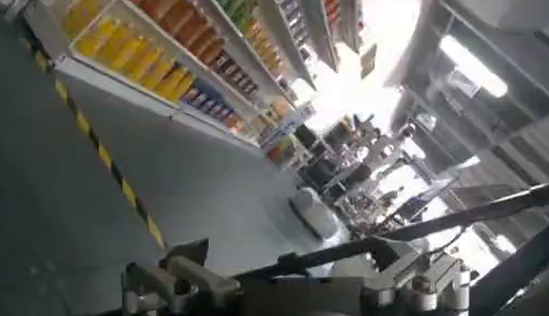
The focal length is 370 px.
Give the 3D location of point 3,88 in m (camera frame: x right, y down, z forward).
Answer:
(-0.887, -0.228, 1.179)

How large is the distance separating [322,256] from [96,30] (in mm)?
1487

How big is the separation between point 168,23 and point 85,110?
0.613 meters

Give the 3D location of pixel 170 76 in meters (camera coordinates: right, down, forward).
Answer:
(-0.657, -0.517, 2.303)

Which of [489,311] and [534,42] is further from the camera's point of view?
[534,42]

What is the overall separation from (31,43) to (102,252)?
3.476ft

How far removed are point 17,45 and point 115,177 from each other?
2.267 ft

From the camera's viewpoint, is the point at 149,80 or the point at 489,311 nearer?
the point at 489,311

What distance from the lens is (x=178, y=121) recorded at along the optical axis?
2787mm

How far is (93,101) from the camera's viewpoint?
1714 mm

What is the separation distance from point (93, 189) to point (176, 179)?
0.692 m

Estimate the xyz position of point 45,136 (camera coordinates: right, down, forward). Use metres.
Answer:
(-0.754, -0.070, 1.189)

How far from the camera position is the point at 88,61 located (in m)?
1.650

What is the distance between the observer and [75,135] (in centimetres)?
135.3

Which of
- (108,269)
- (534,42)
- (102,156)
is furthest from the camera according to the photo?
(534,42)

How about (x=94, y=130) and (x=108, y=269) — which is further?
(x=94, y=130)

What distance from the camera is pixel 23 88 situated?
1.284m

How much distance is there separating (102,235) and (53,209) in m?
0.162

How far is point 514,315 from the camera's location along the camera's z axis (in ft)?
1.928

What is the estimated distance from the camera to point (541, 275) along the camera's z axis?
0.569 meters

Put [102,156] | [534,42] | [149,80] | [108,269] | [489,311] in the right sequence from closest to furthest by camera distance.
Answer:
[489,311]
[108,269]
[102,156]
[149,80]
[534,42]

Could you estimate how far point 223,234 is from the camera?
1895mm

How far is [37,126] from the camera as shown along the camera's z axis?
46.78 inches
